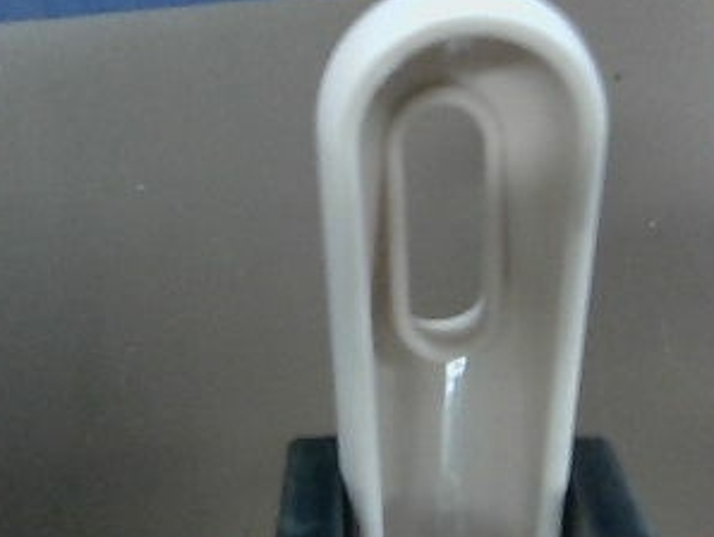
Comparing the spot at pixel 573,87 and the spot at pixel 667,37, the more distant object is the spot at pixel 667,37.
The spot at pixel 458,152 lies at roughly 9.2 in from the camera.
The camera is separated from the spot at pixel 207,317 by 9.4 in.
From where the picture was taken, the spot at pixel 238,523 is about 9.6 in away.
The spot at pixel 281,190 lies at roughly 9.2 in from the camera.
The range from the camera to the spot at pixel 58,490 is 9.5 in.
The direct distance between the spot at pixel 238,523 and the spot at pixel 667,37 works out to 5.4 in.
